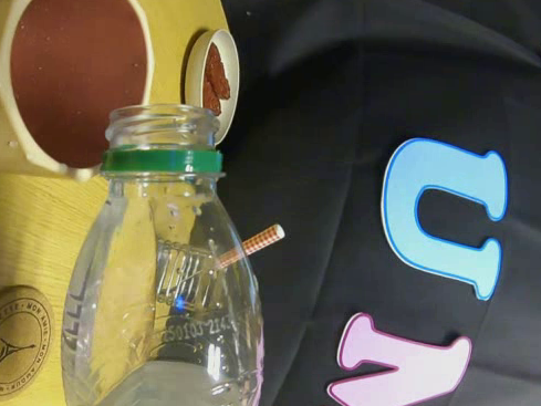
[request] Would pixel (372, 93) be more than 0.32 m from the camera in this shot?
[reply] yep
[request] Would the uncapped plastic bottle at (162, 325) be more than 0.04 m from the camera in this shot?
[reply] yep
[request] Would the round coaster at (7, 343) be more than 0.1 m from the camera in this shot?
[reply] yep
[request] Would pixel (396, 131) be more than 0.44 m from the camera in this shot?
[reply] yep
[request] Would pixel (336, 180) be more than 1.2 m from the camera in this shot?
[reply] nope
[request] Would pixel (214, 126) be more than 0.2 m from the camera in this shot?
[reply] nope
